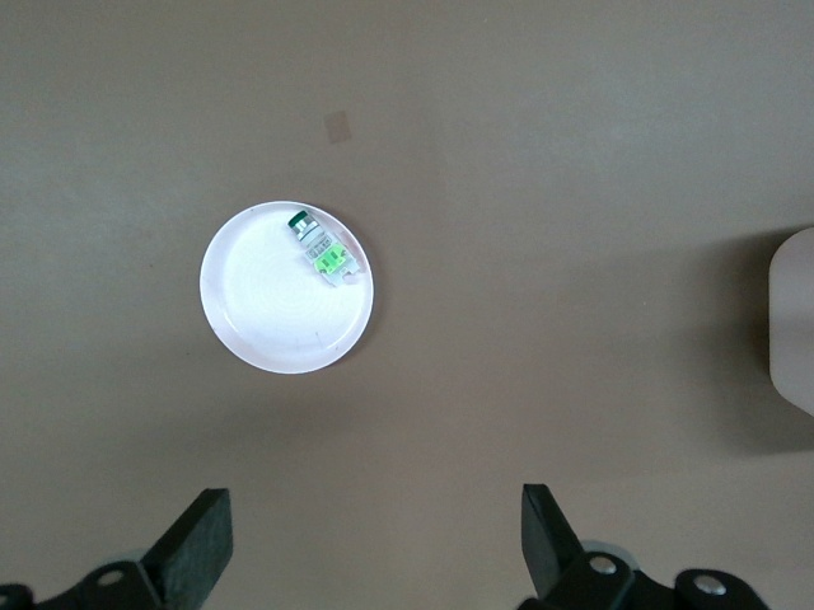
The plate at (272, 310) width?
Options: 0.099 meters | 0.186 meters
0.186 meters

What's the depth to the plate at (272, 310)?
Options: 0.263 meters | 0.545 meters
0.545 meters

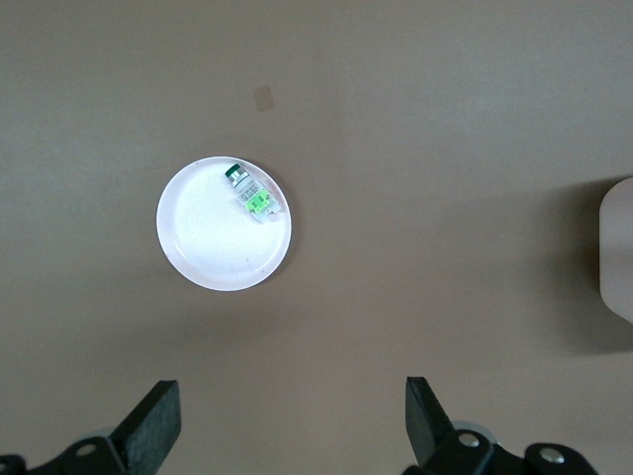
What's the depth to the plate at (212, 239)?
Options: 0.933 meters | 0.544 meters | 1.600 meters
0.544 meters

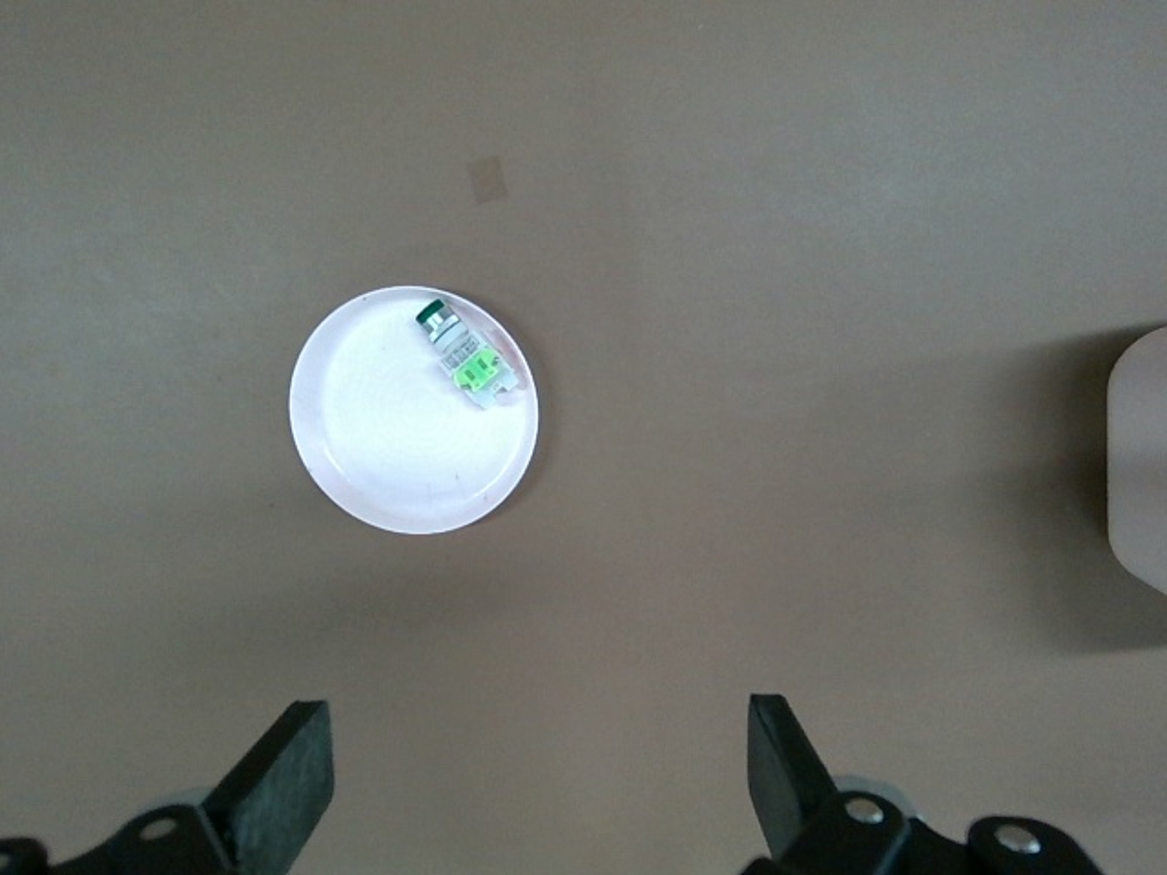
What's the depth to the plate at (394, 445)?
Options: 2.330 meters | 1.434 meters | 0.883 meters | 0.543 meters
0.543 meters

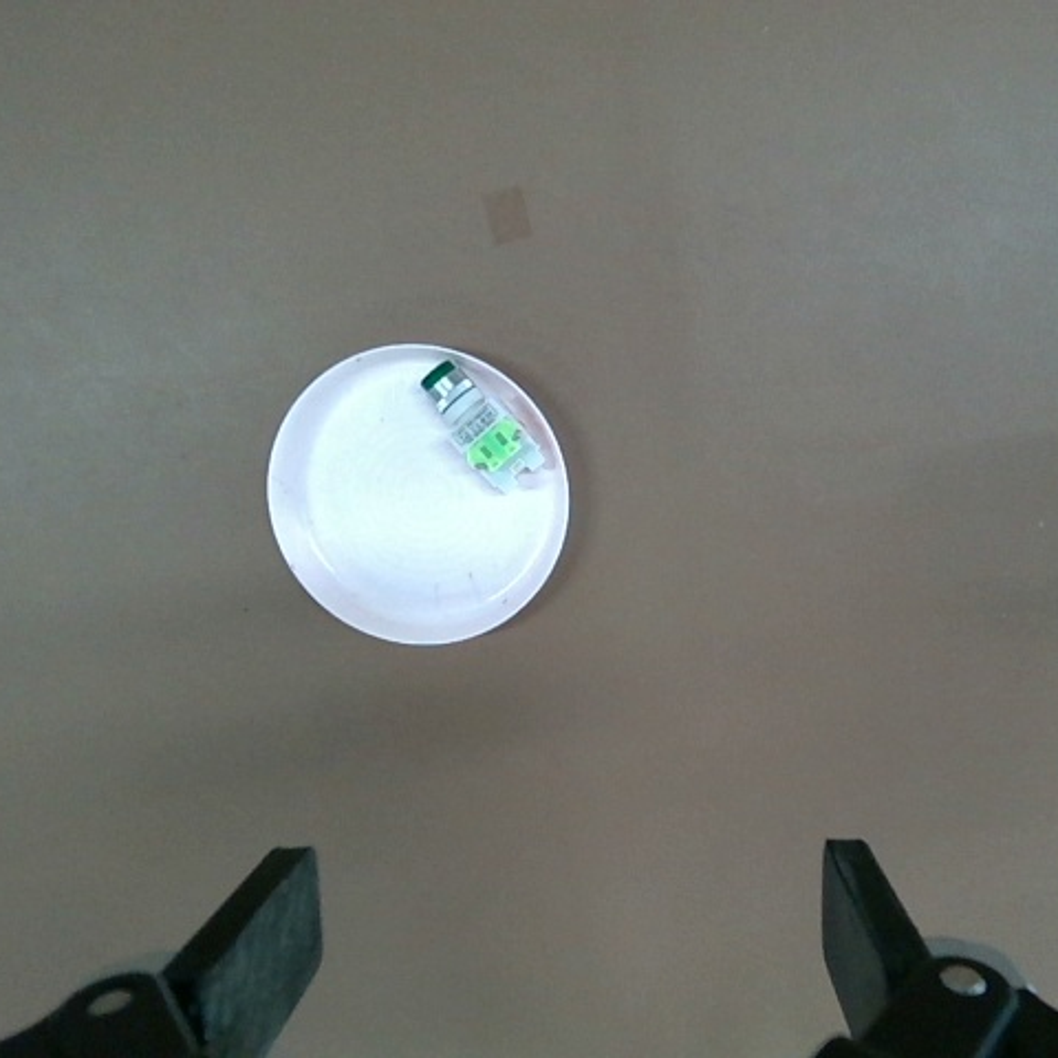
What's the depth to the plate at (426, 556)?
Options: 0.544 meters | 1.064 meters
0.544 meters

